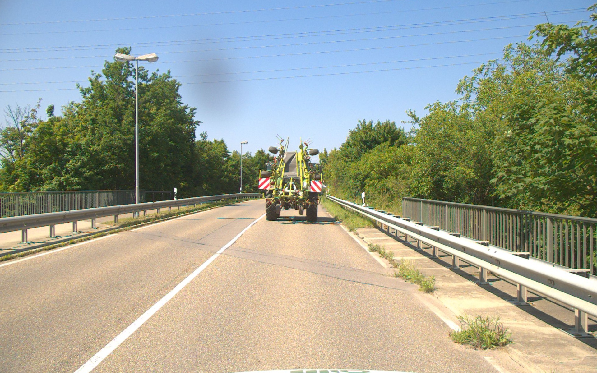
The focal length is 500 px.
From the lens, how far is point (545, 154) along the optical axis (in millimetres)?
8068

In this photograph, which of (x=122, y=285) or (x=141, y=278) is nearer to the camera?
(x=122, y=285)

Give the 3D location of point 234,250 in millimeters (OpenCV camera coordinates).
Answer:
(-1596, 1494, 11700)

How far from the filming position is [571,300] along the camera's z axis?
4659 millimetres

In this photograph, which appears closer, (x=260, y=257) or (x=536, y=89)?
(x=260, y=257)

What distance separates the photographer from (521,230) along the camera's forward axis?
8493 millimetres

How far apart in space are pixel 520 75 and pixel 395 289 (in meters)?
13.8

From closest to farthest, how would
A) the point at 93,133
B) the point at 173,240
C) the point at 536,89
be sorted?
1. the point at 173,240
2. the point at 536,89
3. the point at 93,133

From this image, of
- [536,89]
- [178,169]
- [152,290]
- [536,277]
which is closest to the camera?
[536,277]

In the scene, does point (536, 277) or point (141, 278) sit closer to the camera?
point (536, 277)

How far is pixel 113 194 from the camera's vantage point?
94.3 ft

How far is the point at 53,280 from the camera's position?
7.87 meters

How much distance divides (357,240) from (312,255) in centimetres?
364

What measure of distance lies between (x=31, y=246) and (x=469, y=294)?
960 centimetres

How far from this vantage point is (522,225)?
8.49 metres

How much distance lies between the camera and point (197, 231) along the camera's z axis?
16.5 metres

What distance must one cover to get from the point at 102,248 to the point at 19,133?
25971 millimetres

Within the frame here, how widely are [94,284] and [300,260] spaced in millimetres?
4171

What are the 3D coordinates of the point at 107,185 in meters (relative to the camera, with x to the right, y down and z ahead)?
(-12.25, 0.12, 31.37)

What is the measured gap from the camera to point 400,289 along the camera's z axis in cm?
743

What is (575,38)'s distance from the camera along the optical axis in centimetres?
717

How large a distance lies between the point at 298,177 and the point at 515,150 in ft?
39.1

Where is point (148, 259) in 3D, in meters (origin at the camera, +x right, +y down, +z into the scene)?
(-3.18, 1.48, 10.28)
